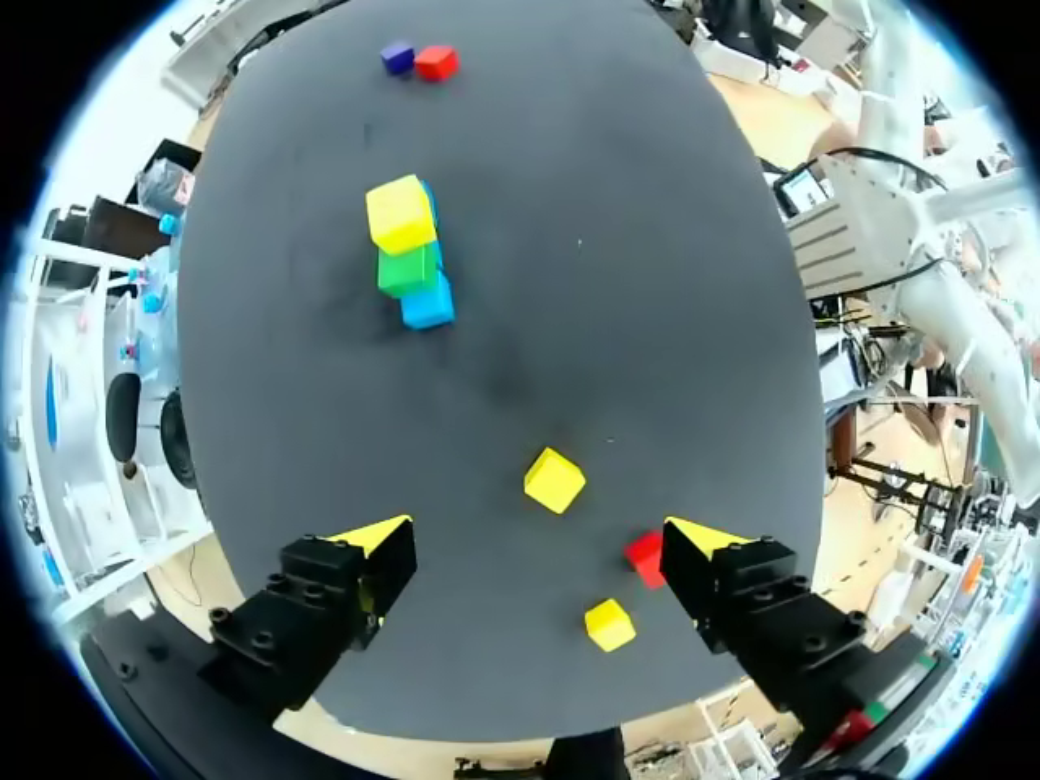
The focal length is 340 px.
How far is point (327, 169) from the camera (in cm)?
22.6
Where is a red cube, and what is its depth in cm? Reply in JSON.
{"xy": [644, 551], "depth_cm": 23.6}
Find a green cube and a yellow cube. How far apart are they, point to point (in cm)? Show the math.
Green cube: at (410, 272), depth ≈ 18.0 cm
Yellow cube: at (554, 480), depth ≈ 21.9 cm
Gap across the image ≈ 15.3 cm
Depth gap = 21.9 - 18.0 = 3.9 cm
Straight-line distance = √(gap across the image² + depth gap²) = √(15.3² + 3.9²) = 15.8 cm
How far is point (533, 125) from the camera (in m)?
0.23
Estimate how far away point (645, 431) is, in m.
0.25
